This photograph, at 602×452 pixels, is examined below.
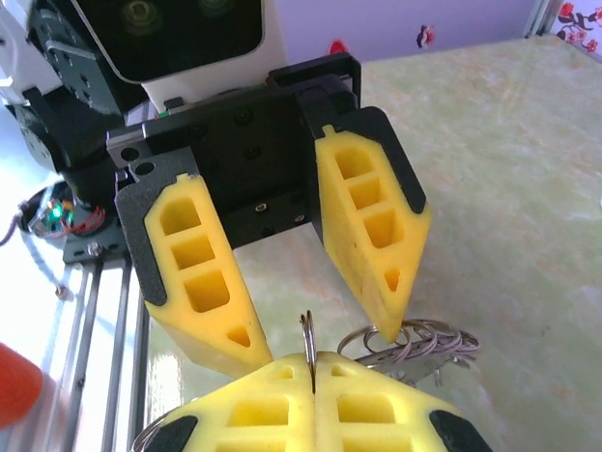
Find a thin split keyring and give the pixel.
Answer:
[308,335]

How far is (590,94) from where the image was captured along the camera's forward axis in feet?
1.776

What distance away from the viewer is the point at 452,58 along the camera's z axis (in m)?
0.630

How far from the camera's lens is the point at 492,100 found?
21.31 inches

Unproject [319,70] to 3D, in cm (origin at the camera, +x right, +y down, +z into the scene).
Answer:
(0.7, -6.0, 14.5)

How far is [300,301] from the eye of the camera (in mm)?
346

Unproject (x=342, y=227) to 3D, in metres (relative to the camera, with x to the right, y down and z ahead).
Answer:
(0.013, 0.000, 0.122)

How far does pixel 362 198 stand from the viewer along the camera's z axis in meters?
0.119

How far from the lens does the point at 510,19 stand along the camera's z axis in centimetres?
72.2

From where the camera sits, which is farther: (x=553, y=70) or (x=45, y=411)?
(x=553, y=70)

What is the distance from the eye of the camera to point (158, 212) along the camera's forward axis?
4.32 inches

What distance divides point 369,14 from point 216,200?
0.654 metres

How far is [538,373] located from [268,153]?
0.289 metres

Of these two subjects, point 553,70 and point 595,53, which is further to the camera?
point 595,53

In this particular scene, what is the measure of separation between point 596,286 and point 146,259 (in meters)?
0.395

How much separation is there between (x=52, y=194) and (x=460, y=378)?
0.488 meters

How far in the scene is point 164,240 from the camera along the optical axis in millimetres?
106

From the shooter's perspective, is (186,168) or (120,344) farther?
(120,344)
